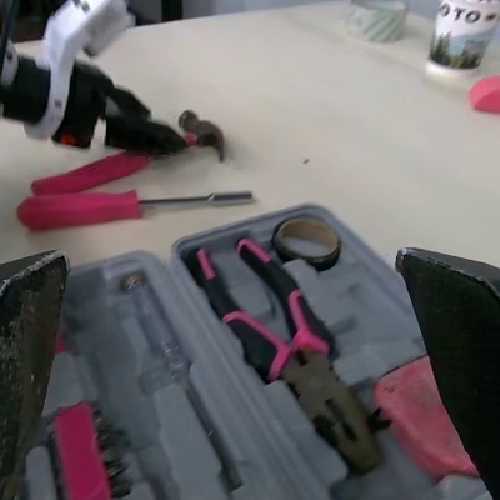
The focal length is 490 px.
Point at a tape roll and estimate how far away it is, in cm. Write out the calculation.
Location: (376, 18)
Edge pixels: (348, 12), (404, 26)
Apparent size = √((404 − 348)² + (26 − 12)²) = 58 px
True size ≈ 7.8 cm
Depth = focal length × true size / apparent size = 490 × 7.8 / 58 = 65.9 cm
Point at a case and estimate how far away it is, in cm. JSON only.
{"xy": [226, 460], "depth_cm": 21.1}
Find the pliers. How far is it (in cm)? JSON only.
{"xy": [299, 361], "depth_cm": 25.0}
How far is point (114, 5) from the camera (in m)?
0.335
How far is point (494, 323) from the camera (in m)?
0.070
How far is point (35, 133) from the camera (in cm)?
36.4
